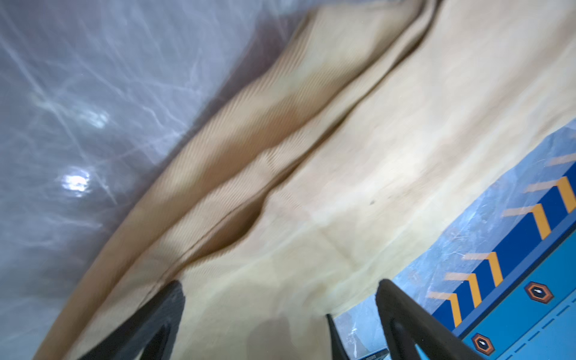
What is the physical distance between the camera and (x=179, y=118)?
0.087m

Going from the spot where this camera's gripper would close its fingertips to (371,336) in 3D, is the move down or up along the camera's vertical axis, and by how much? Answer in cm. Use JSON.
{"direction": "down", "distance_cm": 26.5}

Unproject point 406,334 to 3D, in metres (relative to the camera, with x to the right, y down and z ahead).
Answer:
(0.051, 0.060, 0.082)

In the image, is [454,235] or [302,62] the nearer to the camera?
[302,62]

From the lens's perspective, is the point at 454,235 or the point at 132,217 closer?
the point at 132,217

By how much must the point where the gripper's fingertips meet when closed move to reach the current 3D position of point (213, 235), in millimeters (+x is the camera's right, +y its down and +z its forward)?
(-36, -22, 11)

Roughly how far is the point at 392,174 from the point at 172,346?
0.471 feet

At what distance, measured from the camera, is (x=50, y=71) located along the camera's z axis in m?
0.065

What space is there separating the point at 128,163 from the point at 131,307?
0.223 feet

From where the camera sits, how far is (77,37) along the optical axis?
2.54 inches

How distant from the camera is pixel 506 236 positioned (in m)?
0.584

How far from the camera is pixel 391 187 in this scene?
139mm

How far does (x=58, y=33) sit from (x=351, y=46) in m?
0.102

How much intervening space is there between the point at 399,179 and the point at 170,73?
0.467ft

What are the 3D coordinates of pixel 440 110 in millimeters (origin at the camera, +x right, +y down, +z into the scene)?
(92, -36, 117)

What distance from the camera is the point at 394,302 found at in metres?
0.085

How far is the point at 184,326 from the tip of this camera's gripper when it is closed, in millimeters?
75

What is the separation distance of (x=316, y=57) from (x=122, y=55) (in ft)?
0.243

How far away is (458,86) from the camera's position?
0.370 feet

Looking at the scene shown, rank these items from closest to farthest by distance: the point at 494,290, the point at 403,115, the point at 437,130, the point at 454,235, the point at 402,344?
the point at 402,344
the point at 403,115
the point at 437,130
the point at 454,235
the point at 494,290

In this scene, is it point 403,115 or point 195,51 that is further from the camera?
point 403,115

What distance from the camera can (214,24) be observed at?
7.8 centimetres

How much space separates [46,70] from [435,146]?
0.193m

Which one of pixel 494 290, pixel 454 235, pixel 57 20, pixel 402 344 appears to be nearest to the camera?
pixel 57 20

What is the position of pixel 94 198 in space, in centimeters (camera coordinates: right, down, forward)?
(-8.2, 0.9, 8.8)

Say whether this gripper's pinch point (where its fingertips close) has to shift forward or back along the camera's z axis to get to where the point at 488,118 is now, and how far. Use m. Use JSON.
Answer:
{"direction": "forward", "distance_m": 0.051}

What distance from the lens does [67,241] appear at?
0.298ft
